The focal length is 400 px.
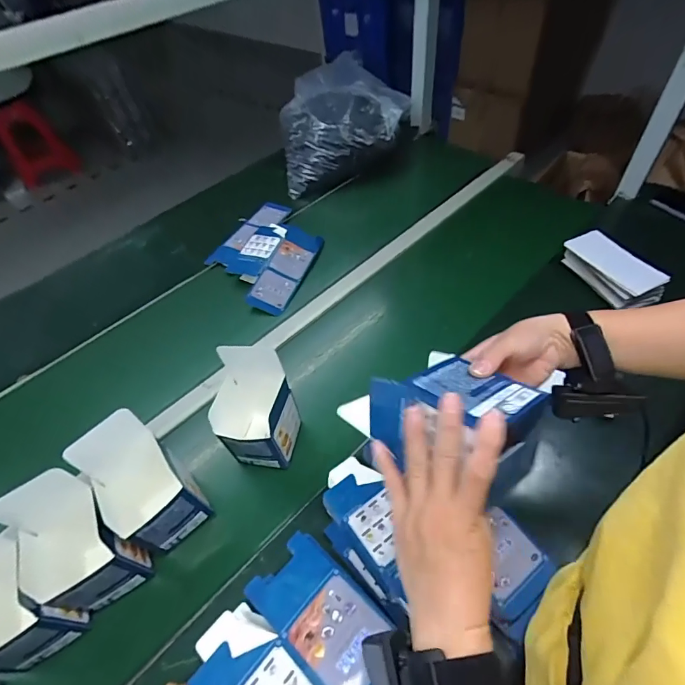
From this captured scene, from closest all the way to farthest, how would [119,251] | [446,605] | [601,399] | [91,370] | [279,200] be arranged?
[446,605]
[601,399]
[91,370]
[119,251]
[279,200]

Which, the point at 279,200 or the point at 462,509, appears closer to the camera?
the point at 462,509

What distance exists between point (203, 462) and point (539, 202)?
903mm

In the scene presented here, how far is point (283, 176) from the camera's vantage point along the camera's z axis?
3.319 feet

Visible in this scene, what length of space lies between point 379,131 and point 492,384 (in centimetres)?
82.2

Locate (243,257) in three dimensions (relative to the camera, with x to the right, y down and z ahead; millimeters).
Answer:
(-207, -177, 846)

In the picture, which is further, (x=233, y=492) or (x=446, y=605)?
(x=233, y=492)

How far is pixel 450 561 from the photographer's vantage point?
277 millimetres

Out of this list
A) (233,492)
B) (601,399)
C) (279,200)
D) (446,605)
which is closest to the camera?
(446,605)

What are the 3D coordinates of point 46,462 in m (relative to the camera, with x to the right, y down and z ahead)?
(-0.492, 0.199, 0.673)

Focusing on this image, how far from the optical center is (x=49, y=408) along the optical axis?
688 millimetres

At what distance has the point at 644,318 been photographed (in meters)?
0.373

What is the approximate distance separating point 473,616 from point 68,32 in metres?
0.545

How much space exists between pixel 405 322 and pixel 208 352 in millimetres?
413

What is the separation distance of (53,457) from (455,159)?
1.160 metres

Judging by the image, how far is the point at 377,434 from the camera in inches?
15.34

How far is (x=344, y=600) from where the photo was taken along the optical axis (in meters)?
0.404

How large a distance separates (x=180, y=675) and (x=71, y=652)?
0.147 metres

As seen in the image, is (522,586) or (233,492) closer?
(522,586)

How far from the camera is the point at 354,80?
1.031m

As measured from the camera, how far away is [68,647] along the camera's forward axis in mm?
479

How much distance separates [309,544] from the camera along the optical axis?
1.459 ft

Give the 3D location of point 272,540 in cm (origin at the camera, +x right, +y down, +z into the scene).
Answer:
(-9.1, 25.6, 52.3)
